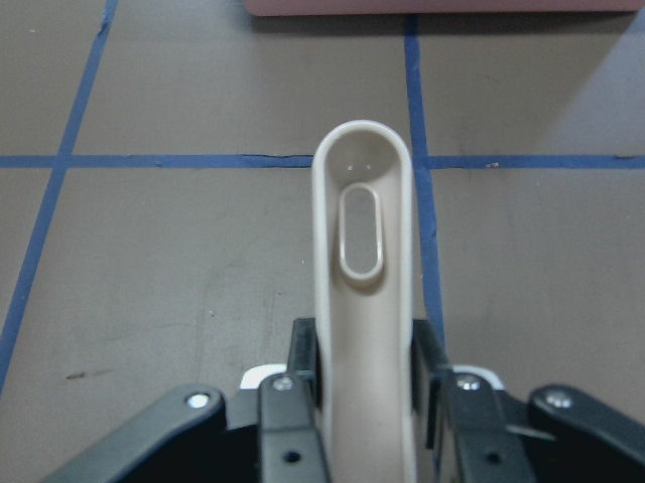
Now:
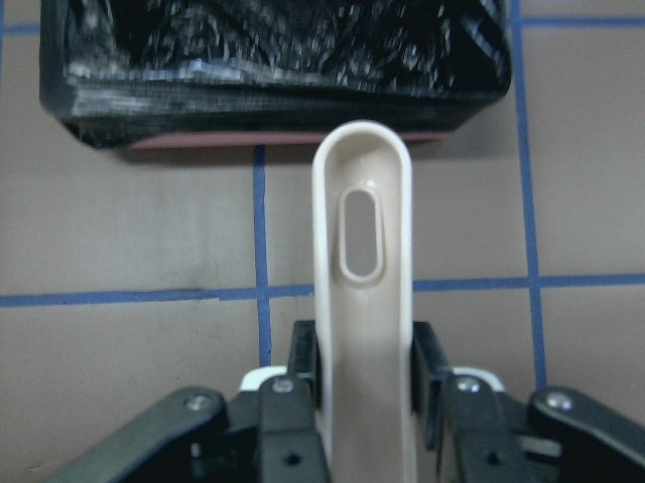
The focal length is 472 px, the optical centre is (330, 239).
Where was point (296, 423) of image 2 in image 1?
on the gripper
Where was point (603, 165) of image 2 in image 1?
out of view
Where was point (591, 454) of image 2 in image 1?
on the gripper
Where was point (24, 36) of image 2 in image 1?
out of view
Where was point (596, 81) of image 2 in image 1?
out of view
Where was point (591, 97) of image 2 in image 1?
out of view
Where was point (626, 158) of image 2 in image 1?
out of view
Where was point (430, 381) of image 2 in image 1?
on the gripper
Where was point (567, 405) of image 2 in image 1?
on the gripper
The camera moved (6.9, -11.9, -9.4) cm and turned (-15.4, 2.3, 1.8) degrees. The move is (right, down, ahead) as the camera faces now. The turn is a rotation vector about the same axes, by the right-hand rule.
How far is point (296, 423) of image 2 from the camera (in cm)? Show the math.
Match in image 1: it moves with the camera, so can't triangulate
Estimated depth: about 8.9 cm
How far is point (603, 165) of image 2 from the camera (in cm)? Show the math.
Match in image 1: out of view, so can't triangulate
Estimated depth: about 37.7 cm
